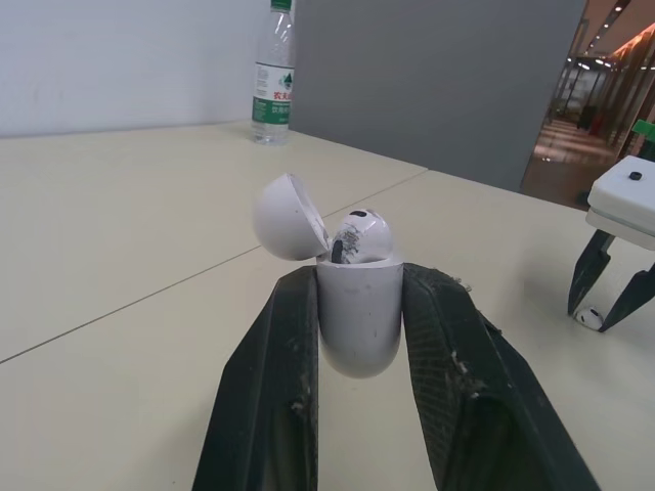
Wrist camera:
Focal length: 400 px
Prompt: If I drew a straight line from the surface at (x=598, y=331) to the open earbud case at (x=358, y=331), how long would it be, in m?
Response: Around 0.284 m.

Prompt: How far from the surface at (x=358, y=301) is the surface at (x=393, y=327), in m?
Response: The distance is about 0.012 m.

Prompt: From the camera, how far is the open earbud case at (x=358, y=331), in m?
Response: Roughly 0.087 m.

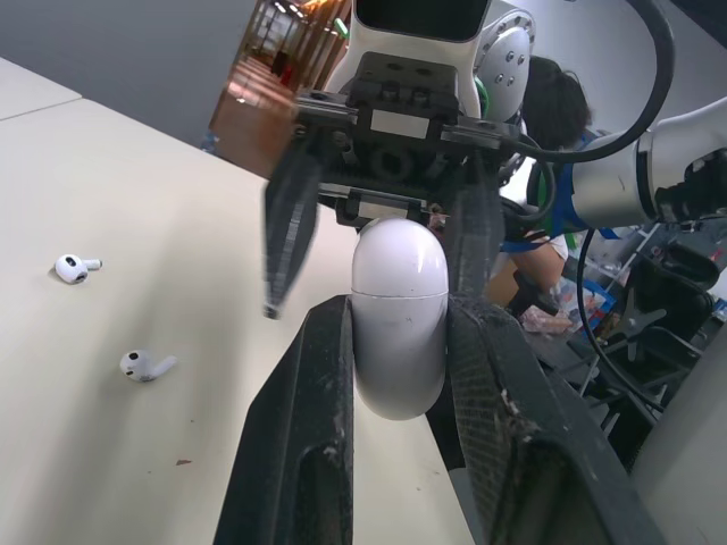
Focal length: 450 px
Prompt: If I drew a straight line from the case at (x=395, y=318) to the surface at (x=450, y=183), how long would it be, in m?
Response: Around 0.084 m.

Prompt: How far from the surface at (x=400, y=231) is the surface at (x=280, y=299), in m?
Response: The distance is about 0.039 m.

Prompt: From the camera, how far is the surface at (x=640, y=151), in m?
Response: Roughly 0.288 m.

